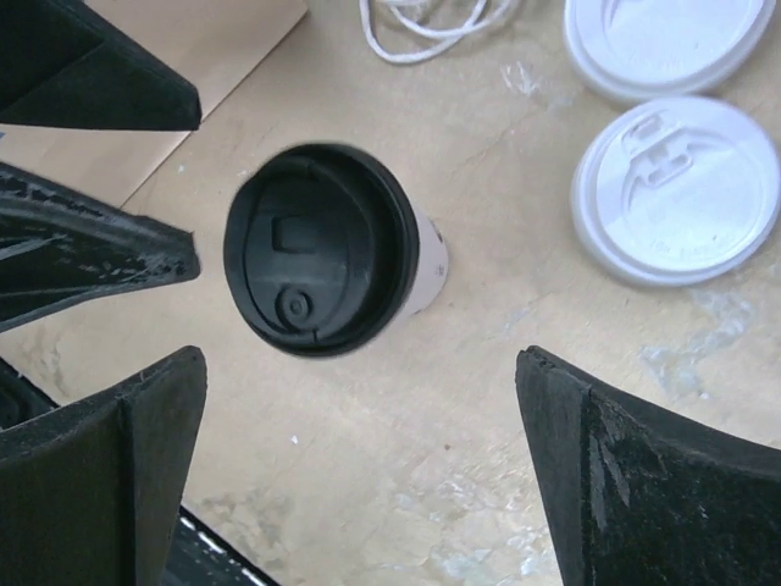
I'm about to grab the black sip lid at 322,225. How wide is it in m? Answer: 0.081 m
